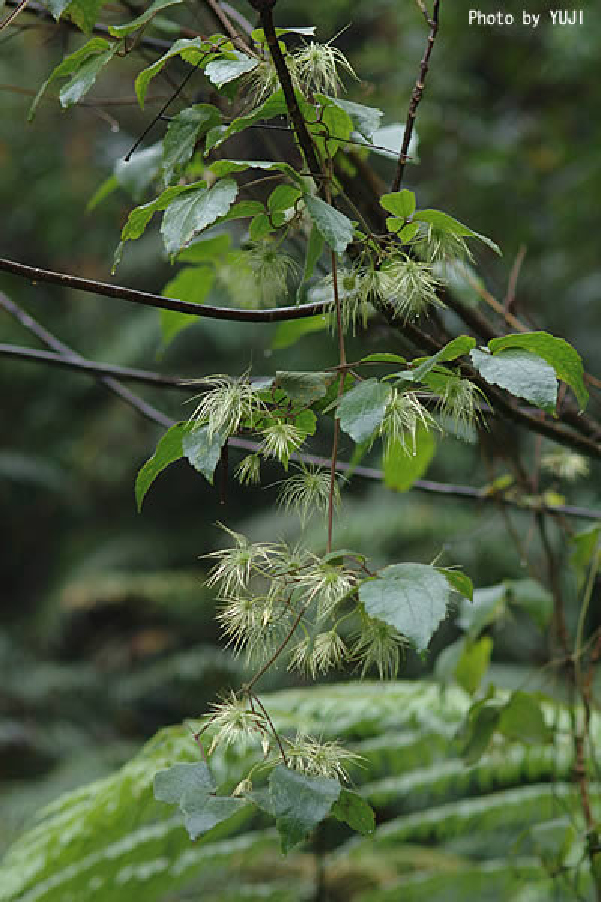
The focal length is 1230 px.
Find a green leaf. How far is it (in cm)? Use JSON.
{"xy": [552, 357], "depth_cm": 71.5}
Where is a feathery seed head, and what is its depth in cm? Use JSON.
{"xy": [227, 405], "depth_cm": 68.9}
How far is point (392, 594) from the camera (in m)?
0.63
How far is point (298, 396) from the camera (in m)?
0.70
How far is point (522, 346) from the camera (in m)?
0.71
